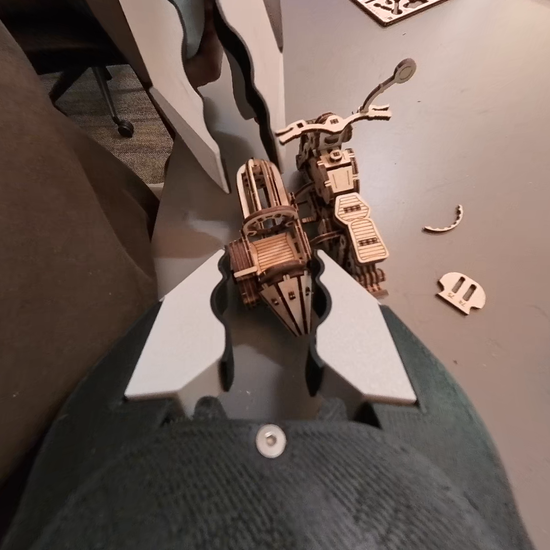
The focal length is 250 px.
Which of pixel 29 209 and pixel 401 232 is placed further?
pixel 401 232

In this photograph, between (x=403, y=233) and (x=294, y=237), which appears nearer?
(x=294, y=237)

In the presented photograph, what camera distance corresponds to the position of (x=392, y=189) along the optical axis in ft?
0.614

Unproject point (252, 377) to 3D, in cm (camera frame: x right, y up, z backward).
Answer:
(-1.4, -6.3, -15.0)

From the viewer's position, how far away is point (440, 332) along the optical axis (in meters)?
0.152

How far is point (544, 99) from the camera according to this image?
20.5cm

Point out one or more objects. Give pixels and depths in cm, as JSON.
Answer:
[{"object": "wooden motorcycle model", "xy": [340, 185], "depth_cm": 13.5}, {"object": "wooden sidecar", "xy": [272, 251], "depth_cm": 14.1}, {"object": "grey table", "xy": [454, 137], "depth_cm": 19.9}]

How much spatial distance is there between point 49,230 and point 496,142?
30.0cm

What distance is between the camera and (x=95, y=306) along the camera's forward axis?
11.4 centimetres

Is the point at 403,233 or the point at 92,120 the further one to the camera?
the point at 92,120

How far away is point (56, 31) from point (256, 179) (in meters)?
0.226

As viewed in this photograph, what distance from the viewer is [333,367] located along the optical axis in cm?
6.9

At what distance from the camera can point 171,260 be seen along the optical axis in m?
0.179

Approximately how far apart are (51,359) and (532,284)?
0.849ft

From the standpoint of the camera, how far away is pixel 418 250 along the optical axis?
170mm

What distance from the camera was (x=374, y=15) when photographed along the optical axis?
0.822 feet

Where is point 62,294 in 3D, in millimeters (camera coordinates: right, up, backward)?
(-90, -8, -103)

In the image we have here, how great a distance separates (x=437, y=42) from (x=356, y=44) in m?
0.076
